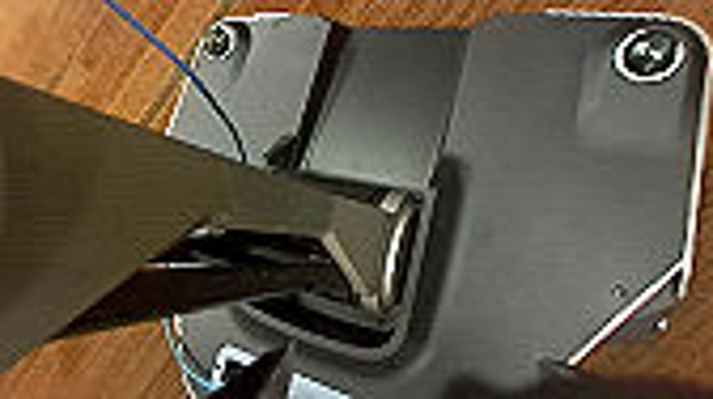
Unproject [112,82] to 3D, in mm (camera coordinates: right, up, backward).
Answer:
(-669, 322, -1055)

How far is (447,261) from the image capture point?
0.383 meters

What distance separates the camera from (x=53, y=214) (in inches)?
4.34

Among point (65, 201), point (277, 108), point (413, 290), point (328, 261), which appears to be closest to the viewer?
point (65, 201)

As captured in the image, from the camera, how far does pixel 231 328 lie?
50.6 cm

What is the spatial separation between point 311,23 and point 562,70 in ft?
1.060

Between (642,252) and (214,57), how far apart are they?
58.0 centimetres

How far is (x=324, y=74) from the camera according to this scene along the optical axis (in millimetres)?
518

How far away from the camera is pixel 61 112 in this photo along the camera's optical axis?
116 mm

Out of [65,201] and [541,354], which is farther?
[541,354]

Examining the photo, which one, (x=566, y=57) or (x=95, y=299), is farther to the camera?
(x=566, y=57)

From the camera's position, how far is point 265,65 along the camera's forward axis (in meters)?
0.534

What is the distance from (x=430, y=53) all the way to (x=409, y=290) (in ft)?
0.996

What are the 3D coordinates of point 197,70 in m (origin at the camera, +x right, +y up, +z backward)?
(-0.240, 0.197, -0.582)

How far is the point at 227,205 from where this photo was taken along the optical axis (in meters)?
0.175

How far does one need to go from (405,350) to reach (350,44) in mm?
404

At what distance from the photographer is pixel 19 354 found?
116mm

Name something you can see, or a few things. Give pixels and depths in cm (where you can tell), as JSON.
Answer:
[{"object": "blue cable", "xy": [159, 44]}, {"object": "dark bar", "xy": [137, 214], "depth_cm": 13.8}, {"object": "corner screw", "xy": [647, 53], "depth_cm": 36.8}]
